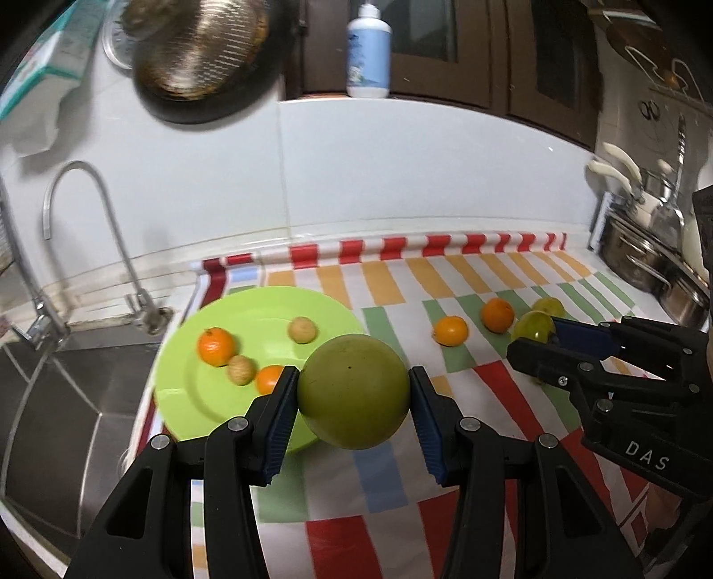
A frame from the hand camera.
Operator: Depth reading at pixel column 543, row 151? [inches] Leave out the unit.
Robot: 14.3
Operator: Can you estimate how far pixel column 349, row 305 is from pixel column 543, row 151? [inches] Leave out the unit.
Robot: 18.4
Operator: Give the depth of pixel column 141, row 152 relative to the camera. [inches] Leave out the unit.
Robot: 10.2
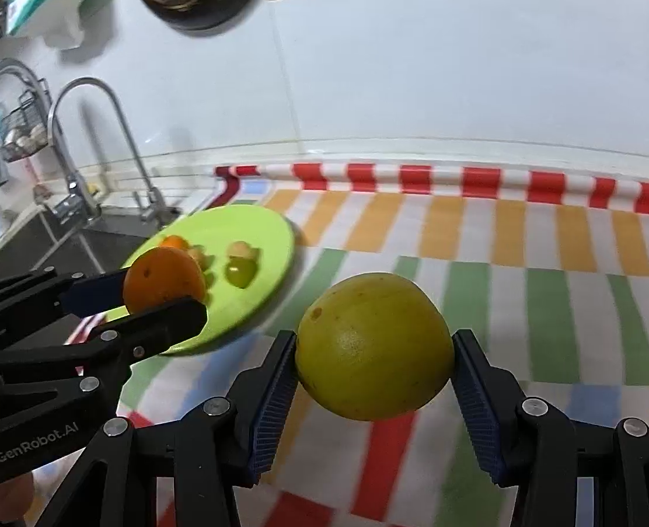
Operator: Depth reading at pixel column 482, row 282? [inches] Leave out the unit.
Robot: 11.1
Operator: Can you estimate how far pixel column 278, row 260 is from pixel column 522, row 0? [inches] Leave out the unit.
Robot: 13.7
Operator: Give the depth of pixel column 278, row 260 relative to the camera. [inches] Leave out the unit.
Robot: 13.3
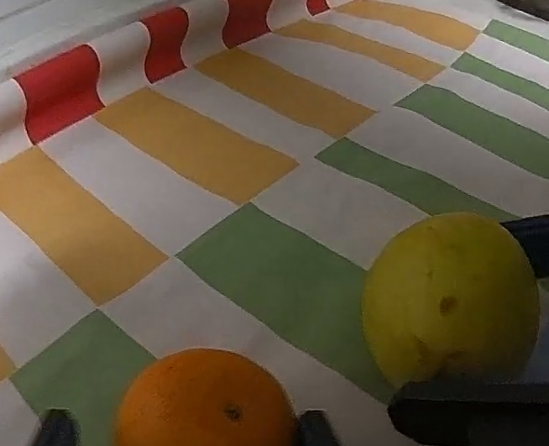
Operator: Depth reading at pixel column 275, row 152? [inches] Leave out the unit.
Robot: 8.9
Operator: Can you estimate how far pixel column 275, row 152 is from pixel column 4, row 228? [inches] Leave out the unit.
Robot: 4.7
Operator: Give the depth of pixel column 4, row 228 relative to the camera. [inches] Leave out the unit.
Robot: 7.4
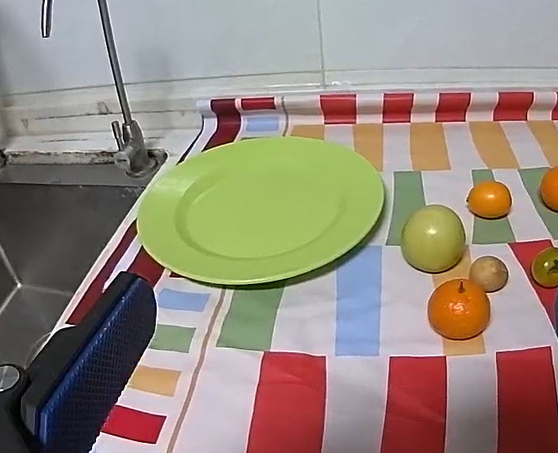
Operator: Depth reading at pixel column 7, row 318? [inches] Leave out the unit.
Robot: 26.1
Operator: Can you estimate how far pixel column 327, row 348 is from pixel column 7, row 318? [inches] Leave out the unit.
Robot: 22.8
Operator: Give the depth of pixel column 199, row 189 relative to the camera. [inches] Leave out the unit.
Robot: 18.6
